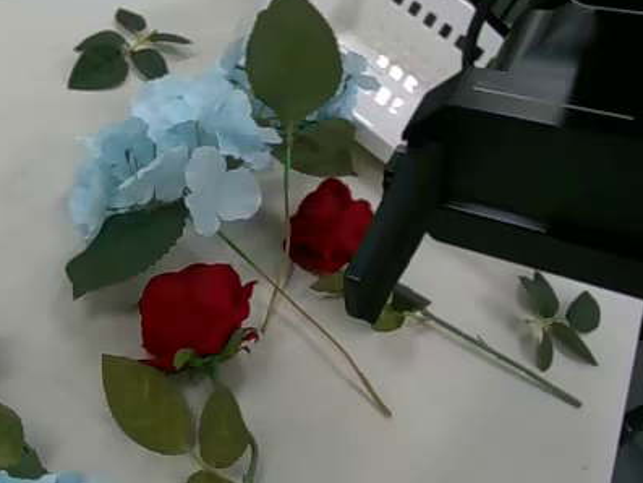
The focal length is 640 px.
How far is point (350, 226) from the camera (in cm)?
51.8
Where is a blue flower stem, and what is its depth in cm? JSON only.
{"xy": [287, 263], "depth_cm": 53.7}
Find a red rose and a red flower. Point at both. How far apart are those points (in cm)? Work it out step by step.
Red rose: pixel (203, 310), depth ≈ 39.6 cm
Red flower: pixel (327, 227), depth ≈ 51.4 cm
Offset across the image ≈ 10.6 cm
Depth offset = 51.4 − 39.6 = 11.8 cm
Straight-line distance = √(offset across the image² + depth offset²) = √(10.6² + 11.8²) = 15.9 cm
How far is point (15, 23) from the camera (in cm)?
60.5
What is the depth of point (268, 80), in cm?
55.1
